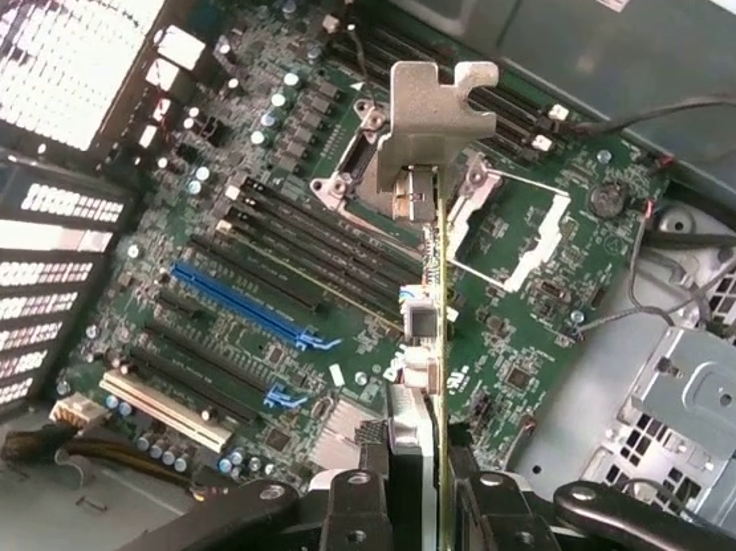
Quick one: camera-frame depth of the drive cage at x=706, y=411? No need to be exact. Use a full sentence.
The camera is separated from the drive cage at x=706, y=411 by 24 cm.

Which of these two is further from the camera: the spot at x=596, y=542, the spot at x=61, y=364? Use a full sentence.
Given the spot at x=596, y=542 and the spot at x=61, y=364, the farther one from the lens is the spot at x=61, y=364.

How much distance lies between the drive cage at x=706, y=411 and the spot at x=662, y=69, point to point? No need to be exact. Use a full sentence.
The segment joining the drive cage at x=706, y=411 and the spot at x=662, y=69 has a length of 16 cm.

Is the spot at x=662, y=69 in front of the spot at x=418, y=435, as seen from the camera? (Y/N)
N

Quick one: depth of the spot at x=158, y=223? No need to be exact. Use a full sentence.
The camera sees the spot at x=158, y=223 at a depth of 34 cm.

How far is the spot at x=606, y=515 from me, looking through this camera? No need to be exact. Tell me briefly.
The depth at the spot at x=606, y=515 is 9 cm.

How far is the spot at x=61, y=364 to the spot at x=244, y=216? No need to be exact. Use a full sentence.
From the spot at x=61, y=364 to the spot at x=244, y=216 it is 15 cm.

